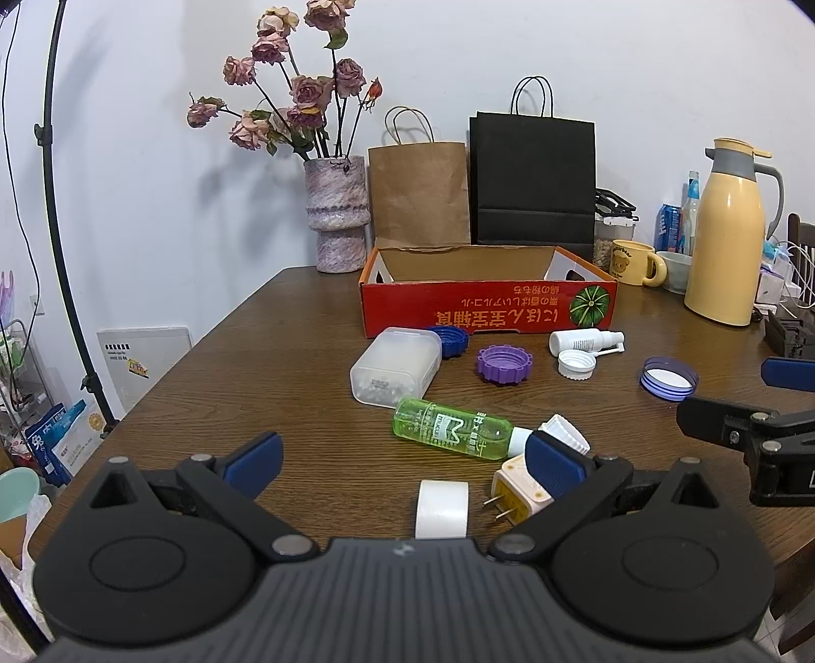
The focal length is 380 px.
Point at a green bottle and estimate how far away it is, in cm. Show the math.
Position in the image: (473, 433)
Opposite edges: (455, 451), (466, 411)
Size in the image = sqrt((466 - 455)**2 + (451 - 411)**2) = 41 px
Physical size ~ 3.0 cm
Depth = focal length * physical size / size in the image = 380 * 3.0 / 41 = 27.8 cm
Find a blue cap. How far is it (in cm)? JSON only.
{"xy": [454, 337], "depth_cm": 43.6}
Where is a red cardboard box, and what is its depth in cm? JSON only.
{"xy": [473, 288], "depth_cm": 44.0}
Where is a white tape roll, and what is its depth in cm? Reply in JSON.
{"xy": [442, 505], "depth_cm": 18.1}
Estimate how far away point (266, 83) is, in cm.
70.2
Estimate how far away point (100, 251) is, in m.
0.878
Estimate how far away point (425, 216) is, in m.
0.766
